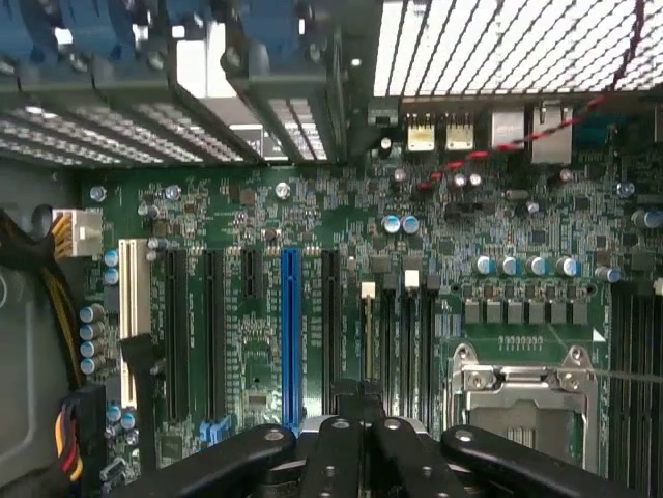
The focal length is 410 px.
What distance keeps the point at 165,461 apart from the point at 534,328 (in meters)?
0.207

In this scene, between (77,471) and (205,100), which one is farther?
(77,471)

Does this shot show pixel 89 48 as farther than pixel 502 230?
No

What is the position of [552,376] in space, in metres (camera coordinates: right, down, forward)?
(0.111, 0.061, 0.202)

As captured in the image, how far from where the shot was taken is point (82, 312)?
0.213 meters

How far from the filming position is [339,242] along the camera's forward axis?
211 millimetres

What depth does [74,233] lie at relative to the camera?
7.67 inches

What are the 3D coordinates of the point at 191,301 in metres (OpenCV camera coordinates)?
(-0.074, 0.025, 0.217)

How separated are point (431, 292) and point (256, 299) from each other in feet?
0.293

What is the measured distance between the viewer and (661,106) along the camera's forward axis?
0.175 meters

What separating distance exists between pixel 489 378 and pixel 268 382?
113mm

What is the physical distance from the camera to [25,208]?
19.1 centimetres

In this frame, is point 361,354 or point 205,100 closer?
point 205,100

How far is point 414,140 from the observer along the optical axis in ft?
0.629

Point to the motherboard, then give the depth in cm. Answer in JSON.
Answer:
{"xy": [311, 208], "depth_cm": 21.1}

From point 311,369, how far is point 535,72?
16.5 cm

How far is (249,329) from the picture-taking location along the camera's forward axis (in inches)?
8.46

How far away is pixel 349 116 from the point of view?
0.620 feet
